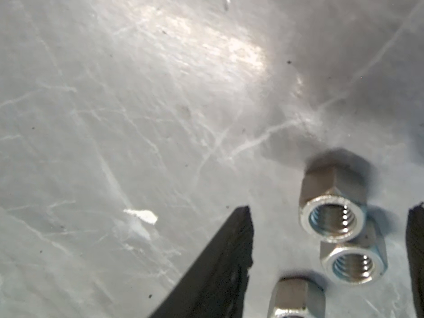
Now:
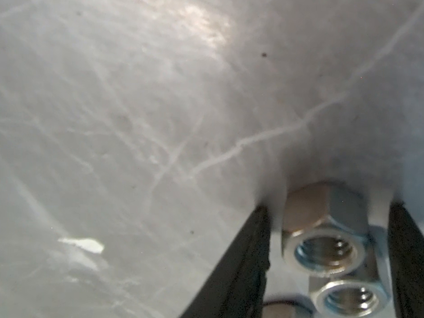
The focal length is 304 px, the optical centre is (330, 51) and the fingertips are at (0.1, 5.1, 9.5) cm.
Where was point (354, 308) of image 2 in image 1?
[357, 276]
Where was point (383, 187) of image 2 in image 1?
[379, 170]
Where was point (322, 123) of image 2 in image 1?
[330, 115]
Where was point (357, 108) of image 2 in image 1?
[357, 104]
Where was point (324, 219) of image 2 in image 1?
[332, 189]
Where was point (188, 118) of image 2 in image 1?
[231, 109]
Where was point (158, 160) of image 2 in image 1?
[207, 143]
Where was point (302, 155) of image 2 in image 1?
[315, 141]
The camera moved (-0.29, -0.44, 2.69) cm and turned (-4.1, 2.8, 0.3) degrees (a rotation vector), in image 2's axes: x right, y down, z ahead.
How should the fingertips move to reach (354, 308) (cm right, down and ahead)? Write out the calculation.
Match in image 1: (357, 276)
Lens distortion: small
Without the rotation = (357, 276) rotated by (4.1, -2.8, -0.3) degrees = (342, 243)
Disparity in y = 243 − 308 = -65 px
Pixels from centre = 243 − 51 = 192 px
Depth = (focal length × move down − pixels from centre × move ahead) / disparity = (304 × (-0.44) − 192 × 2.69) / (-65) = (-133.76 − 516.48) / (-65) = -650.24 / (-65) = 10.0 cm
Right of the camera ≈ 0.8 cm
Down from the camera ≈ 7.9 cm
From the fingertips = (right, down, depth) − fingertips = (0.8, 7.9, 10.0) − (0.1, 5.1, 9.5) = (0.7, 2.8, 0.5) cm
If I closed now, would that point be between the fingertips? no
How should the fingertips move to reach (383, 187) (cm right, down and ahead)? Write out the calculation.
Match in image 1: (379, 170)
Lens distortion: small
Without the rotation = (379, 170) rotated by (4.1, -2.8, -0.3) degrees = (363, 145)
Disparity in y = 145 − 187 = -42 px
Pixels from centre = 145 − 51 = 94 px
Depth = (focal length × move down − pixels from centre × move ahead) / disparity = (304 × (-0.44) − 94 × 2.69) / (-42) = (-133.76 − 252.86) / (-42) = -386.62 / (-42) = 9.2 cm
Right of the camera ≈ 1.6 cm
Down from the camera ≈ 3.8 cm
From the fingertips = (right, down, depth) − fingertips = (1.6, 3.8, 9.2) − (0.1, 5.1, 9.5) = (1.5, -1.3, -0.3) cm
If I closed now, would that point be between the fingertips? maybe
